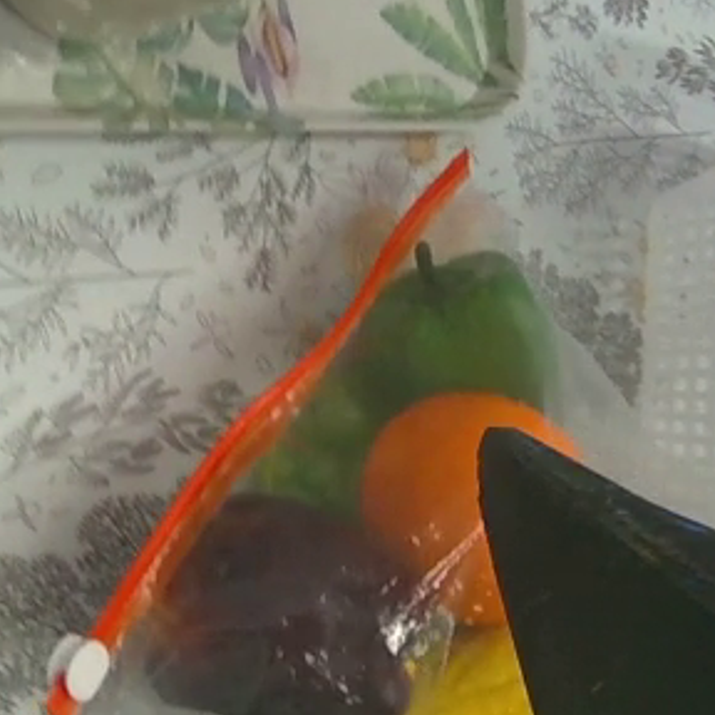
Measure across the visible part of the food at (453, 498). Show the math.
True size: about 6.4 cm
Edge pixels: (420, 574), (498, 397)
Size in pixels = sqrt((498 - 420)^2 + (574 - 397)^2) = 193 px
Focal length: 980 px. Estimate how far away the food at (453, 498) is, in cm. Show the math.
Distance = focal length * true size / size in pixels = 980 * 6.4 / 193 = 32.5 cm
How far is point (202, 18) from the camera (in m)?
0.362
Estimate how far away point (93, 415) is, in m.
0.343
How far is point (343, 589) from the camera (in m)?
0.282
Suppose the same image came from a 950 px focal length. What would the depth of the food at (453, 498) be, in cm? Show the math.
Distance = focal length * true size / size in pixels = 950 * 6.4 / 193 = 31.5 cm
